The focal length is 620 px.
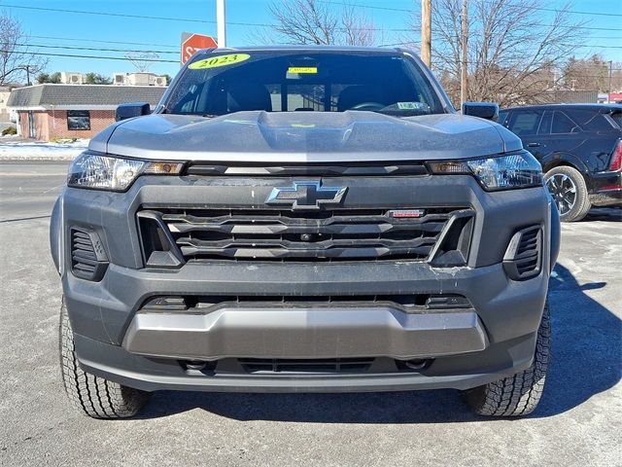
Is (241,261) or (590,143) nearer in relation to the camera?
(241,261)

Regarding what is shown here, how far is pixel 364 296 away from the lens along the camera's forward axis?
2352 mm

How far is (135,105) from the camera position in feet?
12.2

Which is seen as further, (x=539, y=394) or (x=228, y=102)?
(x=228, y=102)

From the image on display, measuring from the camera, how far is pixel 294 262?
239cm

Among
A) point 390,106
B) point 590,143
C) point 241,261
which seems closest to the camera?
point 241,261

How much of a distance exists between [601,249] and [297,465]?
5753 millimetres

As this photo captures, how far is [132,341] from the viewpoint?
7.82 feet

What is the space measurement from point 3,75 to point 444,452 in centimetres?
6451

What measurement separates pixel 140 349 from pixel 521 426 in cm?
188

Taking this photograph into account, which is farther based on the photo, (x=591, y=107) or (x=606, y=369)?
(x=591, y=107)

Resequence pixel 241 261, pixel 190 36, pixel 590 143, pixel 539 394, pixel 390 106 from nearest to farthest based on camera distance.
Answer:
pixel 241 261 < pixel 539 394 < pixel 390 106 < pixel 590 143 < pixel 190 36

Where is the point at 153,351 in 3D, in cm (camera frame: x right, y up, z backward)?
(-61, -46, -238)

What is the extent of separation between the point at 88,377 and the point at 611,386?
2795mm

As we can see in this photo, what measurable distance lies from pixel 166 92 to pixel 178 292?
197 cm

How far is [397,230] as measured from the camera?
7.86 feet

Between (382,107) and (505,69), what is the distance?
25151 millimetres

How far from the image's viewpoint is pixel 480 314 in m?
2.38

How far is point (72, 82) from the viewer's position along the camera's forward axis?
70.3m

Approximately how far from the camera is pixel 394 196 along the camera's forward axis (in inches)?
93.3

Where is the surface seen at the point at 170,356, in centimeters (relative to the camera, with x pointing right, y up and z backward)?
(-54, -48, -238)

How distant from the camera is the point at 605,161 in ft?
28.8

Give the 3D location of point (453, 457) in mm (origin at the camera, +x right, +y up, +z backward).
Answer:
(636, -1000, -2748)
